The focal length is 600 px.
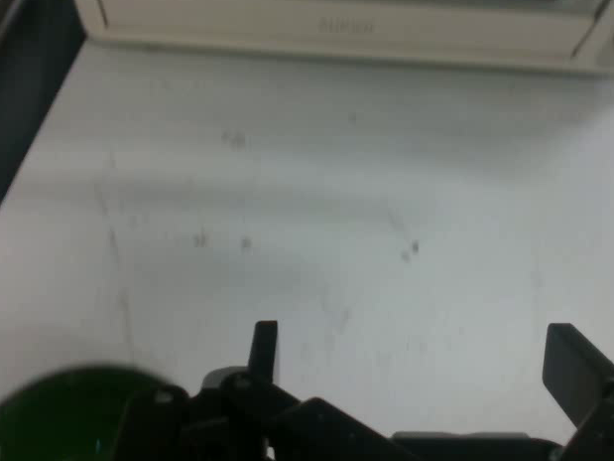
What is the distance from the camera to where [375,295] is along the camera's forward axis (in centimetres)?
35.7

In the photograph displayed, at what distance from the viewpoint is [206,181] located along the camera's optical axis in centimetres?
38.7

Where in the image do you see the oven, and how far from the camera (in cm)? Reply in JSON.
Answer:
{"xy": [328, 29], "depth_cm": 42.1}

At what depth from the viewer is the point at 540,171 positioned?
40.7cm

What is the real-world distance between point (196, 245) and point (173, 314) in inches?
1.78

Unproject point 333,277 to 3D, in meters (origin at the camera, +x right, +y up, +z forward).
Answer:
(0.016, -0.028, 0.360)

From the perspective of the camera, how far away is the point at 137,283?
0.35 meters

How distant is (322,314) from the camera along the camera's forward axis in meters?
0.35

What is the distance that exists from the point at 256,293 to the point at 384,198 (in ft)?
0.35

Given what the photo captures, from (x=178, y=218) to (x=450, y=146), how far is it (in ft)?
0.62

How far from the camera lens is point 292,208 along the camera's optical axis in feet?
1.25

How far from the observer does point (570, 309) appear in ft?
1.17

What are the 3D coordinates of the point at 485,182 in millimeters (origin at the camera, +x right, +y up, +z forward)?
(119, 32, 401)

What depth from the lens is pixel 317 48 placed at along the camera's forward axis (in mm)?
433

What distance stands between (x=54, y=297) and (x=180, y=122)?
0.14 meters
